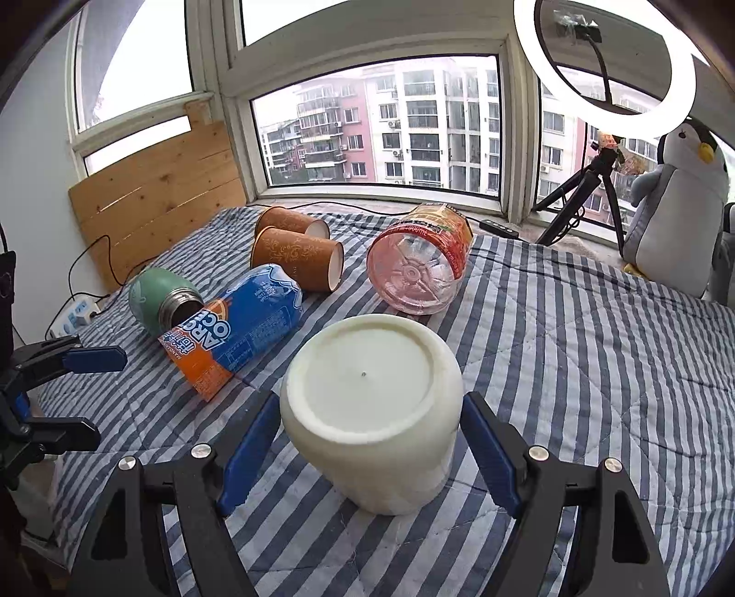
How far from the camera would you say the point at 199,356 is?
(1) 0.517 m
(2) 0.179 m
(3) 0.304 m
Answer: 2
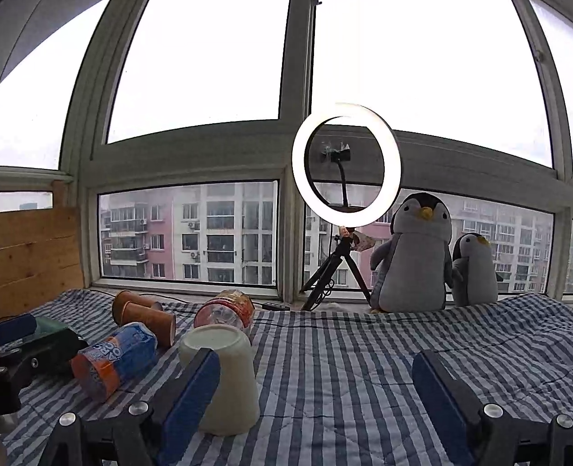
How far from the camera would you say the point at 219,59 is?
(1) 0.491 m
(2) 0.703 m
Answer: 2
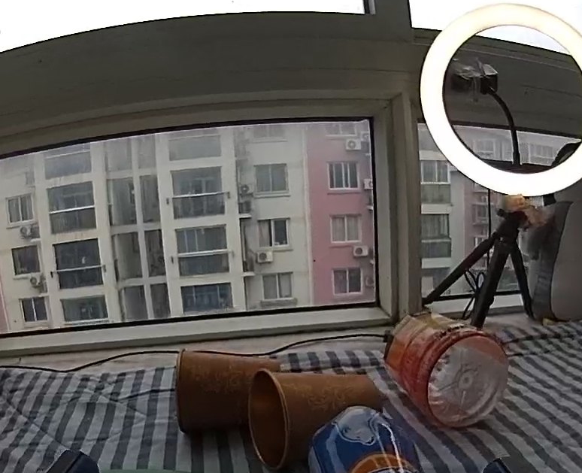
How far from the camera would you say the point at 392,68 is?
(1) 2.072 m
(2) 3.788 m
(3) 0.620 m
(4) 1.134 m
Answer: 3
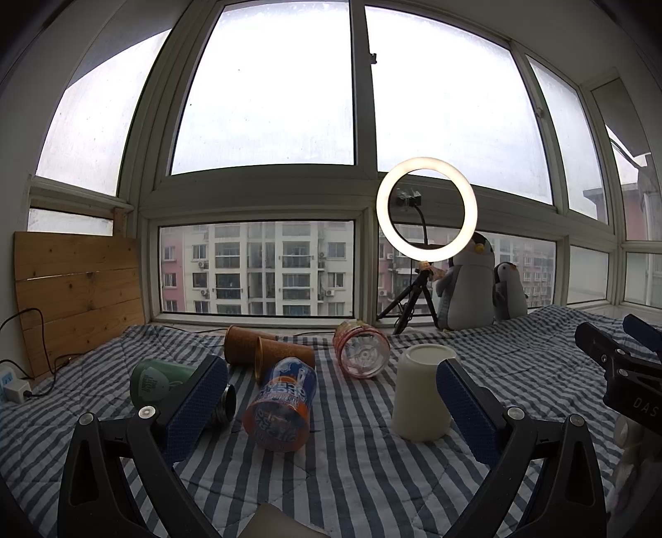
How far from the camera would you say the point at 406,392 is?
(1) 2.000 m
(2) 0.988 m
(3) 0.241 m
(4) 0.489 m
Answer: 3
